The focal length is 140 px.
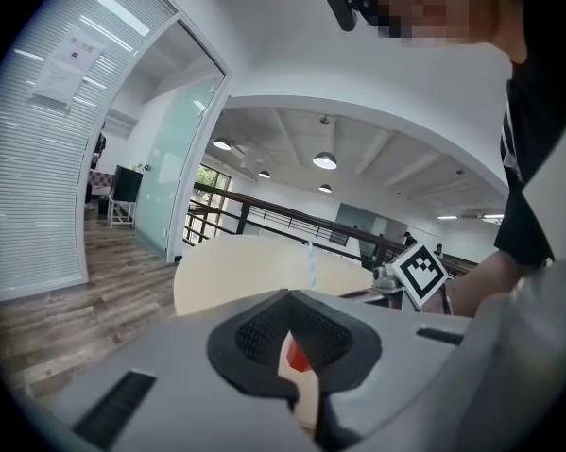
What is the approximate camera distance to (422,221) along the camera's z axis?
5375 millimetres

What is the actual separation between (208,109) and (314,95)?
1.109 m

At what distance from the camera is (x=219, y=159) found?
4455 mm

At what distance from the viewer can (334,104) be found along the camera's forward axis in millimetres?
1079

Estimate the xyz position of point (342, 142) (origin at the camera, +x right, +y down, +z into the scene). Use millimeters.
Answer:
(1865, -2640, 3892)

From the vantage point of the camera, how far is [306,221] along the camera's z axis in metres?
1.257

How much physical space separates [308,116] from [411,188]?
512.1cm

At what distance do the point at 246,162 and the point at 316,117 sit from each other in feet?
7.988

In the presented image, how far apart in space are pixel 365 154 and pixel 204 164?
565.2 cm

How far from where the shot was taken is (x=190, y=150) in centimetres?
122.5

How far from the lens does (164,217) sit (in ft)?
4.392

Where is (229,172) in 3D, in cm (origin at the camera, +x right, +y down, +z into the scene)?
(-228.3, -226.1, 560.6)

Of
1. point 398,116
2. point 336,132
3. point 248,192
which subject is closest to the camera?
point 398,116

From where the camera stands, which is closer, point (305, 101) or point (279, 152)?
point (305, 101)

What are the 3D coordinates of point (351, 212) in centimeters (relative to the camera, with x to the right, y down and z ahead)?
(326.0, -63.1, 638.3)

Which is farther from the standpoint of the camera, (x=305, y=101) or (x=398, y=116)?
(x=305, y=101)

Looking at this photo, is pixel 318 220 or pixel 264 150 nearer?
pixel 318 220

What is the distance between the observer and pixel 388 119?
972 millimetres

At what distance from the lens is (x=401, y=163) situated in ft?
11.718

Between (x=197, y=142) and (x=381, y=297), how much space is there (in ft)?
5.869

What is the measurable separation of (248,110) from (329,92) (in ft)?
10.413

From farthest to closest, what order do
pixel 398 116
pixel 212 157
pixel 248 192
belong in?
pixel 248 192
pixel 212 157
pixel 398 116

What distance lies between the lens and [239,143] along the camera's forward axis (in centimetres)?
414.7
